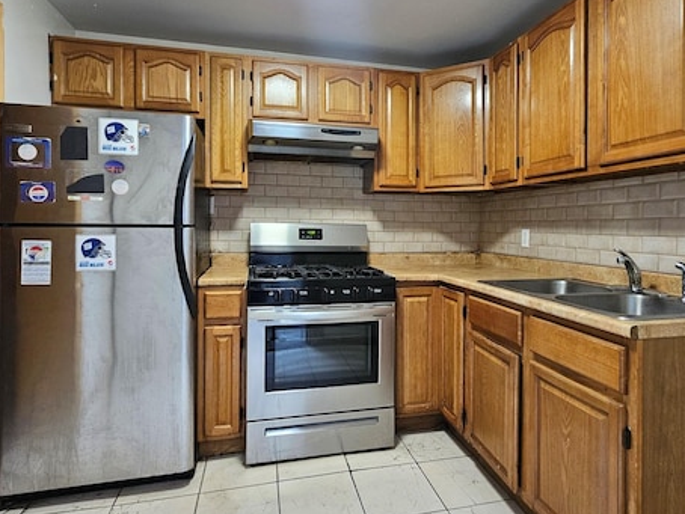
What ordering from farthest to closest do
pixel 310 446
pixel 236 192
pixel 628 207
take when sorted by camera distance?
pixel 236 192 → pixel 310 446 → pixel 628 207

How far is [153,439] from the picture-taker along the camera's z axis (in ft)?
6.53

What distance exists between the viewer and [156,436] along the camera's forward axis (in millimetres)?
1991

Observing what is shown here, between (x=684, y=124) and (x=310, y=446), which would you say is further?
(x=310, y=446)

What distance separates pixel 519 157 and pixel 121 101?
2.19 meters

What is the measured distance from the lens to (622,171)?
1569mm

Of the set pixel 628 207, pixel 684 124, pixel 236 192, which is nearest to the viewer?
pixel 684 124

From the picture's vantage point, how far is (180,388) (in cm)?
200

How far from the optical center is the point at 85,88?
2.31 meters

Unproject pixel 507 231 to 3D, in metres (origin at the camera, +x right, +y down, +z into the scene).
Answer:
(1.13, -0.18, 2.83)

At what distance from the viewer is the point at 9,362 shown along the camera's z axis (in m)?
1.84

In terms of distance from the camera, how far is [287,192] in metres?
2.83

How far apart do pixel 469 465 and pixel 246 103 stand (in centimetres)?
230

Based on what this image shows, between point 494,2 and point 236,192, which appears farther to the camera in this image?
point 236,192

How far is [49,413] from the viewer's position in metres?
1.89

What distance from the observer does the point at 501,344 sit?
1.84 metres

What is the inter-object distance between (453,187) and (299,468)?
1.78 m

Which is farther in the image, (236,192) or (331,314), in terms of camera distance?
(236,192)

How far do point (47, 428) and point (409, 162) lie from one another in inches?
90.0

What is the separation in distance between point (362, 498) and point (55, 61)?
2.67 meters

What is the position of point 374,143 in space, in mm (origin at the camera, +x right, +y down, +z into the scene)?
(200, -689, 2509)

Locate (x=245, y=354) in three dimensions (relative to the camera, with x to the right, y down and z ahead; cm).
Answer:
(-48, 49, 218)

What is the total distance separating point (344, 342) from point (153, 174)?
124 cm
